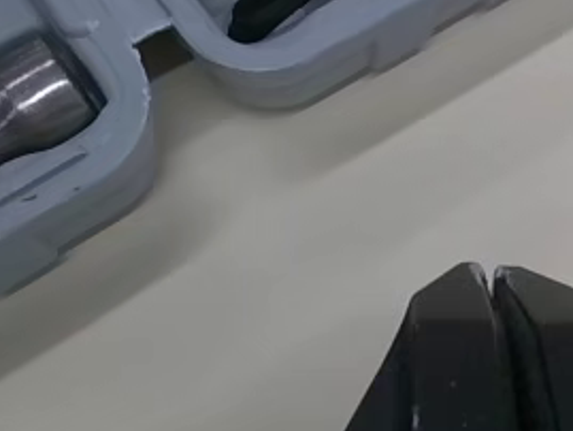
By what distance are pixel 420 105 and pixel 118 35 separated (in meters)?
0.053

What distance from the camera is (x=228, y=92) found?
0.496 feet

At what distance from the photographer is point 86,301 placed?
0.144 meters

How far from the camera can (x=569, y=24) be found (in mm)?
153

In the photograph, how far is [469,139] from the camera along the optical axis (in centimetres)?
14.7

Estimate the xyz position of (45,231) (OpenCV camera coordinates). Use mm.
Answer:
(-37, 3, 138)

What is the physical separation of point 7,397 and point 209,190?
46 millimetres

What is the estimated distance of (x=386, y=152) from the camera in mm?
148

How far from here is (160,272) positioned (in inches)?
5.68

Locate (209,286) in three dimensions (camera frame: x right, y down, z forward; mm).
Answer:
(-12, 12, 143)

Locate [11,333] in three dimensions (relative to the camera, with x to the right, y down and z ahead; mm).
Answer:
(-44, 19, 143)

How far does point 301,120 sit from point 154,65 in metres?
0.028

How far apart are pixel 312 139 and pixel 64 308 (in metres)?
0.050

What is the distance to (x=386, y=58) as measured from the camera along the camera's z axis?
0.149 metres

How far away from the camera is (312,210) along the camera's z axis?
145 mm

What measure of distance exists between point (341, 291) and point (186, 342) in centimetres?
2.7

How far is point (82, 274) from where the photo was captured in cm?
14.5

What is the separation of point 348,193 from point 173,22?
41 millimetres
